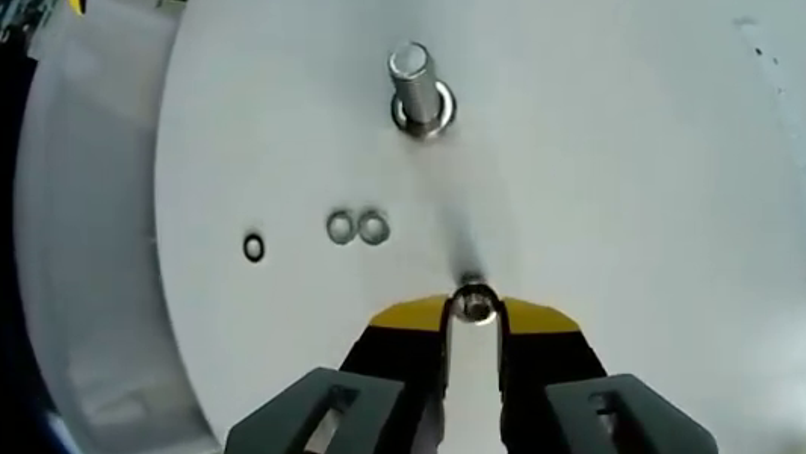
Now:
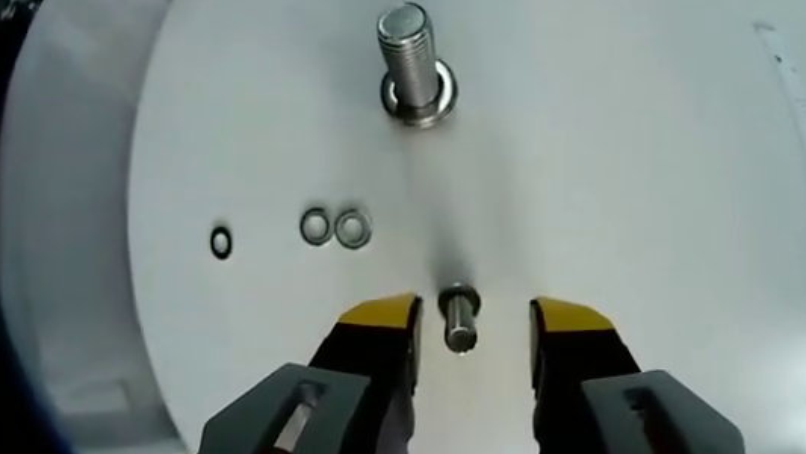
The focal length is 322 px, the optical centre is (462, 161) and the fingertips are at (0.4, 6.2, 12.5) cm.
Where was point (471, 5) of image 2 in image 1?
[466, 24]
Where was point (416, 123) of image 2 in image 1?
[423, 136]
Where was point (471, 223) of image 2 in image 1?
[477, 220]
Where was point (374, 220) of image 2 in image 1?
[392, 219]
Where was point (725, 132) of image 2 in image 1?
[707, 127]
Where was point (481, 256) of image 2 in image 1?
[488, 249]
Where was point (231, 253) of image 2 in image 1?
[264, 257]
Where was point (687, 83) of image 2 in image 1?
[669, 84]
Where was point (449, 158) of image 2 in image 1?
[455, 164]
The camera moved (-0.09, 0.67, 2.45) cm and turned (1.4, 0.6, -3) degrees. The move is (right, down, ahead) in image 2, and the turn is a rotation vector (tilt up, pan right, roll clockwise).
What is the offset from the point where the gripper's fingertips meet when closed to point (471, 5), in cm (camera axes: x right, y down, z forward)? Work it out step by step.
In image 1: (466, 24)
Lens distortion: too large to triangulate
Depth ≈ 17.8 cm
Right of the camera ≈ 0.5 cm
Down from the camera ≈ -9.4 cm
From the fingertips = (right, down, depth) − fingertips = (0.5, -9.4, 17.8) − (0.4, 6.2, 12.5) = (0.1, -15.6, 5.3) cm
Between the fingers? no
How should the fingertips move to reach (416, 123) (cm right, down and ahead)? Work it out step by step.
In image 1: (423, 136)
Lens distortion: small
Corrected for the turn = (423, 136) rotated by (-1.4, -0.6, 3) degrees = (421, 142)
Disparity in y = 142 − 123 = 19 px
Pixels from centre = 142 − 161 = -19 px
Depth = (focal length × move down − pixels from centre × move ahead) / disparity = (322 × 0.67 − (-19) × 2.45) / 19 = (215.74 − (-46.55)) / 19 = 262.29 / 19 = 13.8 cm
Right of the camera = (x − centre x) × depth / focal length = (416 − 462) × 13.8 / 322 = -2.0 cm
Down from the camera = (y − centre y) × depth / focal length = (123 − 161) × 13.8 / 322 = -1.6 cm
From the fingertips = (right, down, depth) − fingertips = (-2.0, -1.6, 13.8) − (0.4, 6.2, 12.5) = (-2.4, -7.8, 1.3) cm
Between the fingers? no
